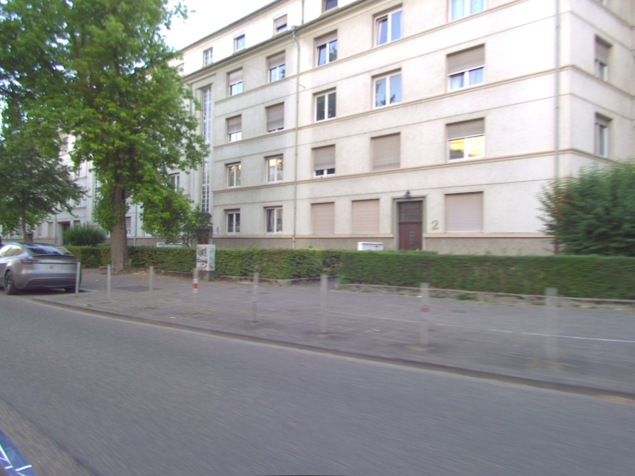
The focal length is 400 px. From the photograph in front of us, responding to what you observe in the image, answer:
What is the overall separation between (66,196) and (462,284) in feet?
82.9

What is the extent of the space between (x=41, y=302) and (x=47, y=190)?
1876 centimetres

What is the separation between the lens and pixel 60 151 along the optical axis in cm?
1484

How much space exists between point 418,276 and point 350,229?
9.48 m

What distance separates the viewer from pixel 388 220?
18.9 metres

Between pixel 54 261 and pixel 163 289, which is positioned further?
pixel 163 289

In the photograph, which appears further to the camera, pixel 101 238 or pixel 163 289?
pixel 101 238

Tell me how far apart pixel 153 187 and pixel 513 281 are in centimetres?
1491

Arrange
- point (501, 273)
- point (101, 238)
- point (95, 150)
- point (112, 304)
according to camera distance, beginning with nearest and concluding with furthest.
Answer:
point (112, 304) → point (501, 273) → point (95, 150) → point (101, 238)

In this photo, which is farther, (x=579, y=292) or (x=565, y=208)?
(x=565, y=208)

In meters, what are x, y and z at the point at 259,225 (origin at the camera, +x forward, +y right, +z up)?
(24.13, -3.55, 0.77)

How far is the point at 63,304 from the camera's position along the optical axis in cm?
930

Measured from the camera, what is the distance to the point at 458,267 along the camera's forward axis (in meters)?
10.6

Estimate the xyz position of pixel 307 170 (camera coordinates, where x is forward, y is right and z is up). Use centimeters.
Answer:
(2199, -58, 365)

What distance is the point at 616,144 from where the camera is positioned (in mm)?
16645

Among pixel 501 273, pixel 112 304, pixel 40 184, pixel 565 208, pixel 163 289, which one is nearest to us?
pixel 112 304

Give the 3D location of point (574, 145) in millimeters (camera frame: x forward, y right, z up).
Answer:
(14776, 9378, 3292)

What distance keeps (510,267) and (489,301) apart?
3.25 feet

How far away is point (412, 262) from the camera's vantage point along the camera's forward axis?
10926 mm

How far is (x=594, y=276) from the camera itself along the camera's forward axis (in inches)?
363

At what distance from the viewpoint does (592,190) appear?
1081 cm

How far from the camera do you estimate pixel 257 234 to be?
79.3ft

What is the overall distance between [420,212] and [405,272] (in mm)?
7926
